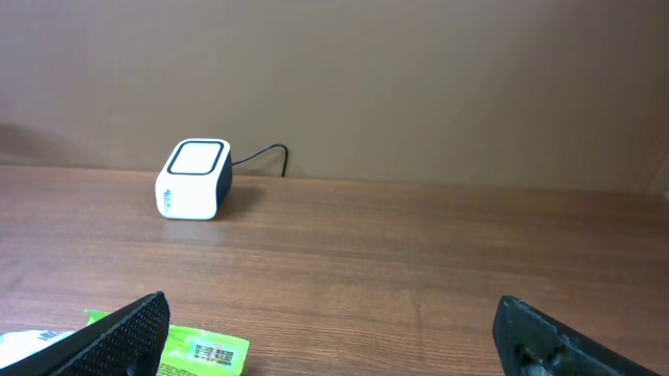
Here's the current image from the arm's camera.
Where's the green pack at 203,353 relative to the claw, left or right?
left
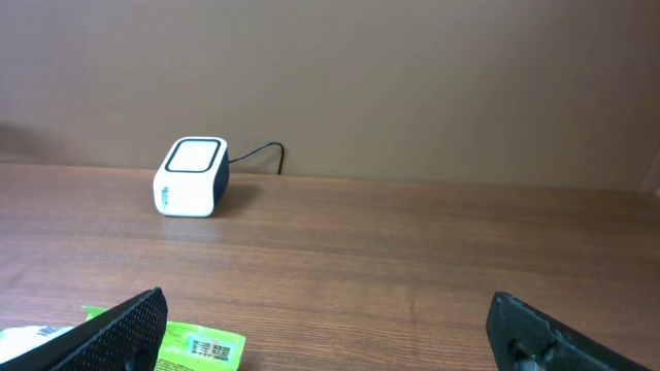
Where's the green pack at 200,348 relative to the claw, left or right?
left
